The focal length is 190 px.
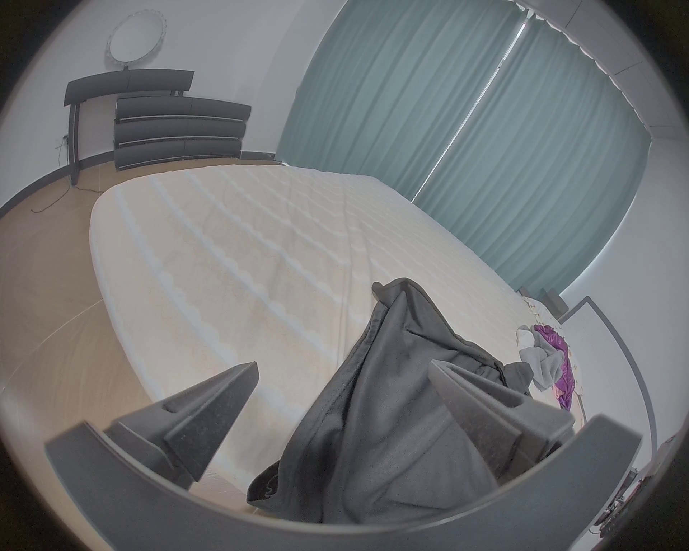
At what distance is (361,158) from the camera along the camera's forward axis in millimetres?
1518

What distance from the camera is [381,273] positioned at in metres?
0.360

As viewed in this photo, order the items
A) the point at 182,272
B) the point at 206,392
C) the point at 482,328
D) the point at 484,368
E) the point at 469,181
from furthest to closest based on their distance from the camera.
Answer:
the point at 469,181 → the point at 482,328 → the point at 484,368 → the point at 182,272 → the point at 206,392

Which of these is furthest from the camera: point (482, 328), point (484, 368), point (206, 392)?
point (482, 328)

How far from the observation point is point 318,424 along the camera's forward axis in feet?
0.425

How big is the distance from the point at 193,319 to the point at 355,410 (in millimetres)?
179

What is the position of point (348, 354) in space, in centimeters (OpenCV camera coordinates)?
(0.5, 9.2, 20.8)

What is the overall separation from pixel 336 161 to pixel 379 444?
197.1cm

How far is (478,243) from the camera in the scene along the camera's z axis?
1.360m

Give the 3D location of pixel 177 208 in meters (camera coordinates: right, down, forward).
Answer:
(-0.272, -0.110, 0.231)

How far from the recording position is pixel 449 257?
69.7 centimetres

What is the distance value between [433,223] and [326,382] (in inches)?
45.68

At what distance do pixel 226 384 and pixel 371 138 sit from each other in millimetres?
1847

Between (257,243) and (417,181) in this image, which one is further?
(417,181)

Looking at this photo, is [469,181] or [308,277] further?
[469,181]

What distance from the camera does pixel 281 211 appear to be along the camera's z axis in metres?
0.359

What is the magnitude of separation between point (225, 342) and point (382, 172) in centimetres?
171.2

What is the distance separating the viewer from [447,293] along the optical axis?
0.445m

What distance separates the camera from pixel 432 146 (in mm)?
1208

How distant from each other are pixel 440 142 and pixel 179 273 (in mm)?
1728

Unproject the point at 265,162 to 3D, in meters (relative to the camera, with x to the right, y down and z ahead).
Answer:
(-0.886, -1.274, 1.802)

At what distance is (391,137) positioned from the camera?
1320mm

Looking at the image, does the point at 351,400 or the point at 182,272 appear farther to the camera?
the point at 182,272
